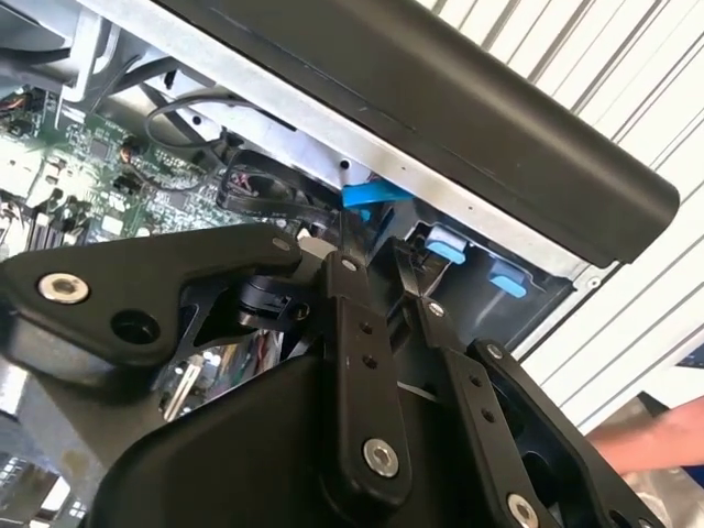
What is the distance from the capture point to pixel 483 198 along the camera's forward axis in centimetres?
15.0

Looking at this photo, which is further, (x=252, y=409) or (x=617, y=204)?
(x=617, y=204)

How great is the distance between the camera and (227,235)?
0.336 feet

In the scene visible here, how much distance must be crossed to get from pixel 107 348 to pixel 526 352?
171mm

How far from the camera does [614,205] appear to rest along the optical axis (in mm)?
151

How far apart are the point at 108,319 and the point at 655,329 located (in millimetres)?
461

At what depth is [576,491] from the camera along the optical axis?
0.084 meters

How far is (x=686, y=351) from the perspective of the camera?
16.24 inches

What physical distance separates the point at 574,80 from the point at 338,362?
0.293 meters

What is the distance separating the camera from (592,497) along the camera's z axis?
0.261ft

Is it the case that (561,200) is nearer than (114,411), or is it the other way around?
(114,411)

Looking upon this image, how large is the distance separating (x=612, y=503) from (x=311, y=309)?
74mm

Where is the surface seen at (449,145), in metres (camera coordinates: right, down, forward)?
(0.032, -0.037, 0.140)

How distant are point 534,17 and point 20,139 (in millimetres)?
347

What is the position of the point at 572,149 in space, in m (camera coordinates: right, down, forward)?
(0.074, -0.038, 0.144)

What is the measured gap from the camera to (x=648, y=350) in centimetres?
41.0

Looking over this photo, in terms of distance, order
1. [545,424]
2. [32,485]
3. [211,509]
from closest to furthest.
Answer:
[211,509] < [545,424] < [32,485]

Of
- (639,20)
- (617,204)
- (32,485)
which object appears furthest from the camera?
(32,485)

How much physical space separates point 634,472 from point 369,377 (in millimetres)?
666

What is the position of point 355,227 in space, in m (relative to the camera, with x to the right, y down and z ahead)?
(0.002, -0.013, 0.156)

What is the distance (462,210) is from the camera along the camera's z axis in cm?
15.2

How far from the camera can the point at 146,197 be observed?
31.0cm

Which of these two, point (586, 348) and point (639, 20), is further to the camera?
point (586, 348)
